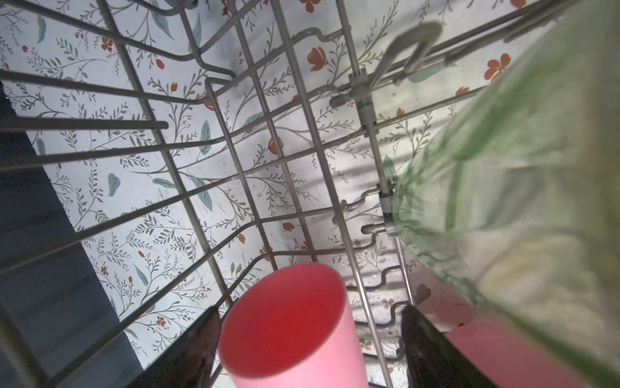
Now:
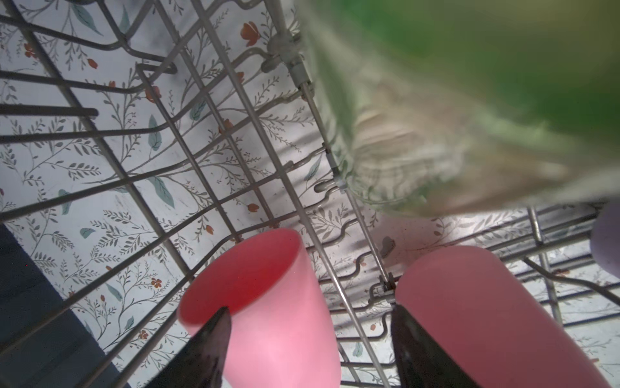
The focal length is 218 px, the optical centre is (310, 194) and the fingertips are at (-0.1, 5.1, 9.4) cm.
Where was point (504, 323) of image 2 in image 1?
out of view
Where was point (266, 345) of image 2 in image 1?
out of view
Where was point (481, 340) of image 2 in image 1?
out of view
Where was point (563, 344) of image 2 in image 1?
out of view
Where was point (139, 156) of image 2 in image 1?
[187, 157]
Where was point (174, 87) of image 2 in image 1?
[232, 98]
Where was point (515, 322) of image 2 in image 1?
out of view
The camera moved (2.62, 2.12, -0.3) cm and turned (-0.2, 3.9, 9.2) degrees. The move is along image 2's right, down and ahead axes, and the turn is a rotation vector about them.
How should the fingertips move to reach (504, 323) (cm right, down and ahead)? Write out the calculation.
Match in image 1: out of view, so can't triangulate
Depth by eye ≈ 10.8 cm
Right of the camera ≈ 9.7 cm
Down from the camera ≈ 6.0 cm
From the fingertips = (right, down, depth) − fingertips = (9.7, 6.0, 10.8) − (-0.1, 5.1, 9.4) = (9.8, 0.9, 1.4) cm
Between the fingers? no
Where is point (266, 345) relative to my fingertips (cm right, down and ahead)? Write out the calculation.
Match in image 1: out of view, so can't triangulate
Depth by eye ≈ 10.1 cm
Right of the camera ≈ -2.0 cm
Down from the camera ≈ 6.6 cm
From the fingertips = (right, down, depth) − fingertips = (-2.0, 6.6, 10.1) − (-0.1, 5.1, 9.4) = (-1.9, 1.5, 0.7) cm
Between the fingers? maybe
